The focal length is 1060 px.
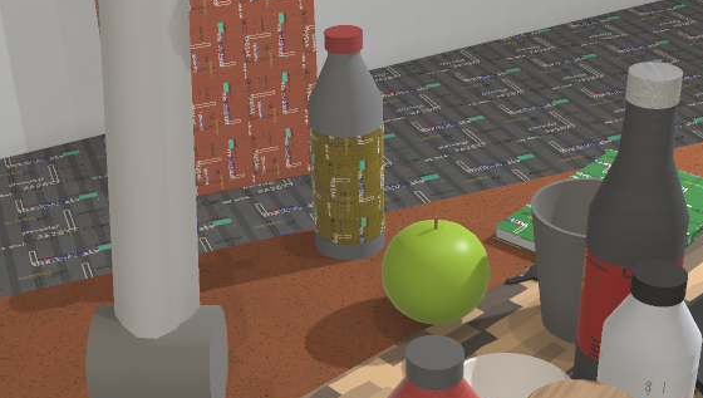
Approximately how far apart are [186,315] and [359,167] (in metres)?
0.321

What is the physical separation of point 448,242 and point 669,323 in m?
0.202

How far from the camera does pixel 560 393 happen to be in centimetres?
57.4

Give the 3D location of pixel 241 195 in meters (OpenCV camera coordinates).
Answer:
(-0.284, -0.010, 2.730)

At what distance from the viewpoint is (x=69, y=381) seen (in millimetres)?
751

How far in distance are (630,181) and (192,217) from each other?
26.2cm

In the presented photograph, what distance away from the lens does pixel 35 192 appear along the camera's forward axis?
2.774 metres

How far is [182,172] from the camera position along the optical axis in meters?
0.544

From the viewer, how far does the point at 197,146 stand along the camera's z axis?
2.661m

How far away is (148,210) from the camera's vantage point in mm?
537

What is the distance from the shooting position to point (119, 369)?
543 millimetres

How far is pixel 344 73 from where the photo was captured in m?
0.823

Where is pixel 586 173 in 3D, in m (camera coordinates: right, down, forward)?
(0.217, -0.023, 0.986)

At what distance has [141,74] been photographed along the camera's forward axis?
527mm

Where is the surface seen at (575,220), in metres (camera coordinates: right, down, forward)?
(0.168, 0.016, 0.802)
